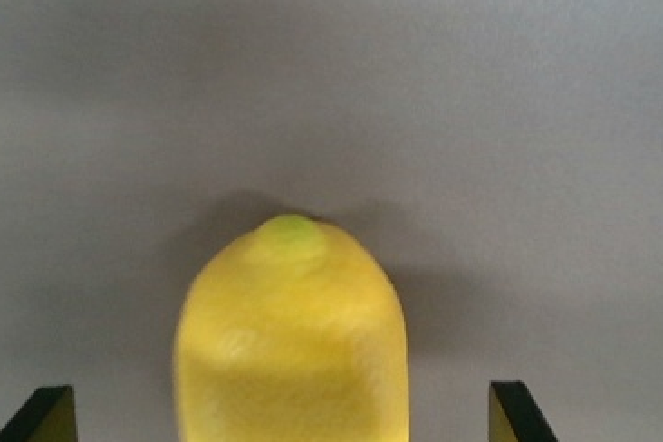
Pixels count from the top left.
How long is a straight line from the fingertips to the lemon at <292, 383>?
0.4 centimeters
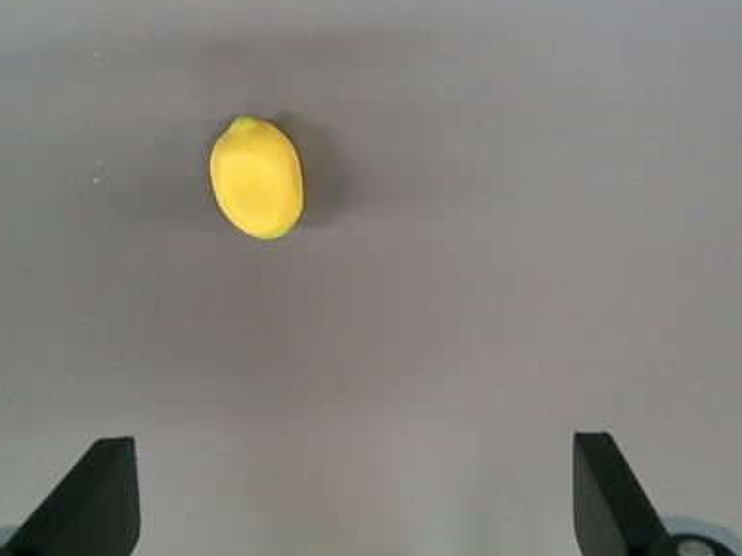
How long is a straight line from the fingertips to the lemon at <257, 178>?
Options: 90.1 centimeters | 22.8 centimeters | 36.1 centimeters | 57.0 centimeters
36.1 centimeters
